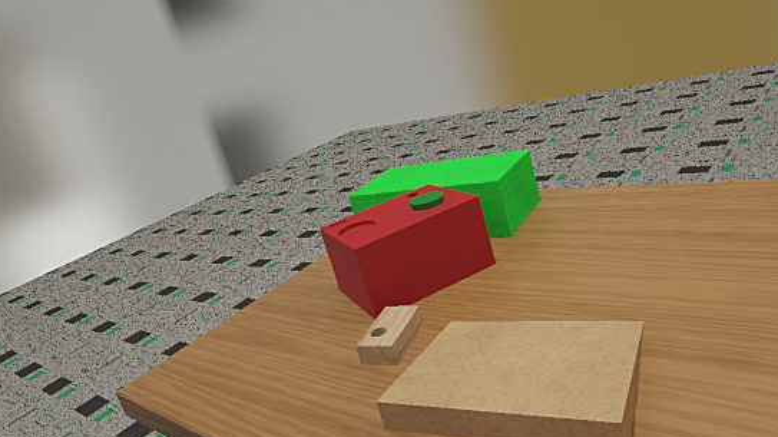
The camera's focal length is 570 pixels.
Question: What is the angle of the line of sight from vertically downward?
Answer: 73 deg

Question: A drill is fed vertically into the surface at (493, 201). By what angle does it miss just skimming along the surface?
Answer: 0 deg

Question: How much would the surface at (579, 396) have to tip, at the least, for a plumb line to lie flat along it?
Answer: 81 deg

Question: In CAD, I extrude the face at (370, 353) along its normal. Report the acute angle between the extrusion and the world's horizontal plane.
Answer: 2 deg

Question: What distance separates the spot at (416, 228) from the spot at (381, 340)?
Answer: 5 inches

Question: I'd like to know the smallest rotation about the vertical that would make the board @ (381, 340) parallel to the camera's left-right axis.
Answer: 66 deg

